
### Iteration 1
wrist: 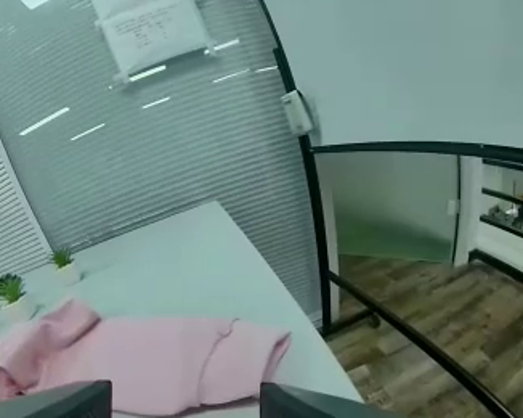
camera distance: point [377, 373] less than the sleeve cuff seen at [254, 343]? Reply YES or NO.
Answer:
NO
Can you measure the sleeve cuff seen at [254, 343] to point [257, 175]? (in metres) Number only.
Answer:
0.790
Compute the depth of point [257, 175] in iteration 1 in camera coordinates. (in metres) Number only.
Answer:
0.924

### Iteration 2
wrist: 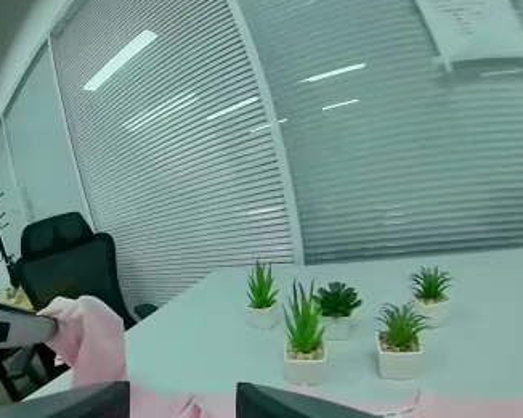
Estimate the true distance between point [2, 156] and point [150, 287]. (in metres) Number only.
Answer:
2.214
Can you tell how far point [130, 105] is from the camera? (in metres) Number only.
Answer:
0.974
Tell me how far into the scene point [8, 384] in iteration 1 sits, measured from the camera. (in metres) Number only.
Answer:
0.106

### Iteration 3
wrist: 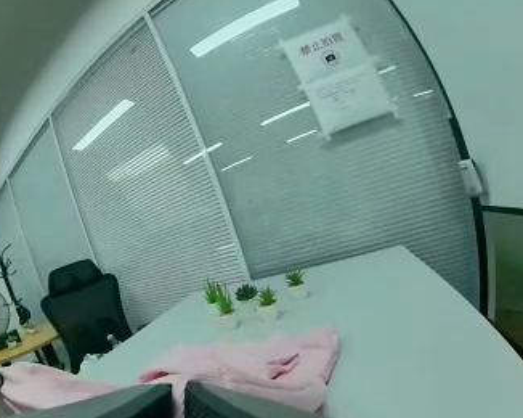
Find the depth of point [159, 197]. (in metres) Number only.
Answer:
1.290
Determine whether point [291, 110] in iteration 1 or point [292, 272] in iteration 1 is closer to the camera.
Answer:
point [291, 110] in iteration 1
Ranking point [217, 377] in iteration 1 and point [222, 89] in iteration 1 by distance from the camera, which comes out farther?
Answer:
point [222, 89] in iteration 1
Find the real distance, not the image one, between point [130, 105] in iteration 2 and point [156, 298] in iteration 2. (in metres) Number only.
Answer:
0.944
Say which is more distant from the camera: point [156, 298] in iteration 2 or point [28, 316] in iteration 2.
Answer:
point [156, 298] in iteration 2
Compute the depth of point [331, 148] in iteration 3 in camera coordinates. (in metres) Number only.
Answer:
1.089
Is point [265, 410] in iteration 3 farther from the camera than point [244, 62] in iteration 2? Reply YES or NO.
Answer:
NO
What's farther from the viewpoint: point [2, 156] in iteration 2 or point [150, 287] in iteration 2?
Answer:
point [2, 156] in iteration 2
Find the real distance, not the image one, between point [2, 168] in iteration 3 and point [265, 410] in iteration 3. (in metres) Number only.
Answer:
3.270
